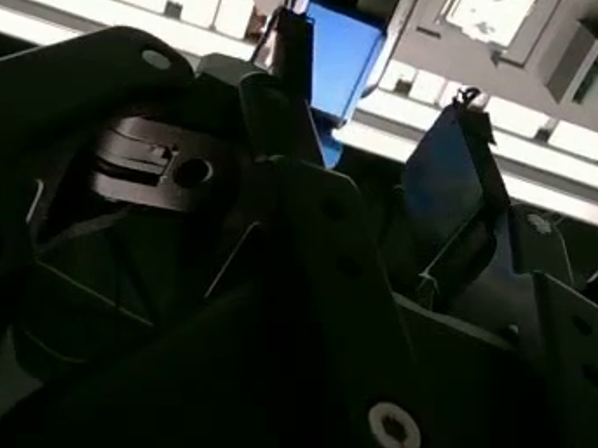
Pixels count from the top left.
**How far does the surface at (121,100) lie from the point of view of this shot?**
Roughly 9.6 cm.

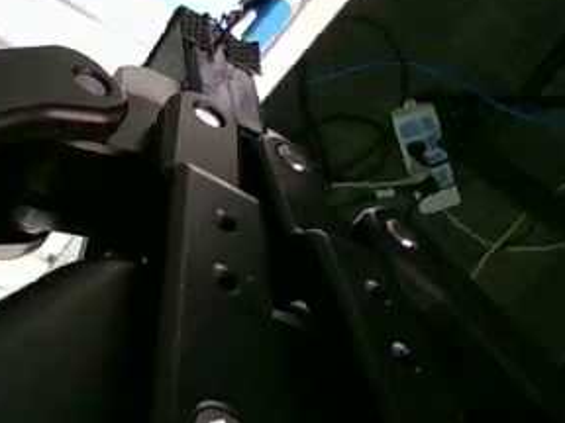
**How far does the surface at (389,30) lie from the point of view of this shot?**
Roughly 128.8 cm.

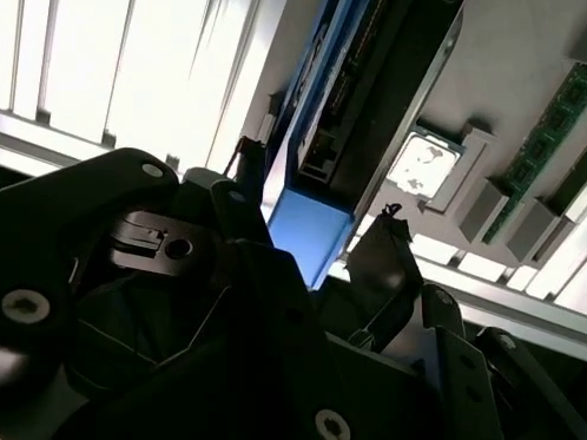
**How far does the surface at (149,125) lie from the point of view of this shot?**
Roughly 27.7 cm.

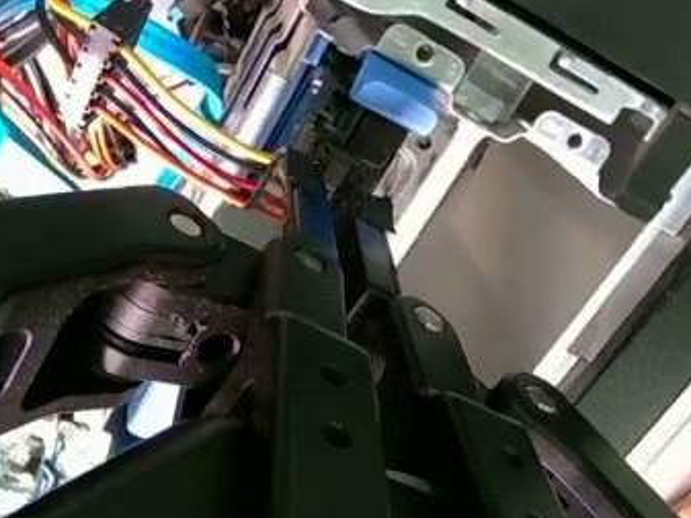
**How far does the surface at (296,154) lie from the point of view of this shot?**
Roughly 16.0 cm.

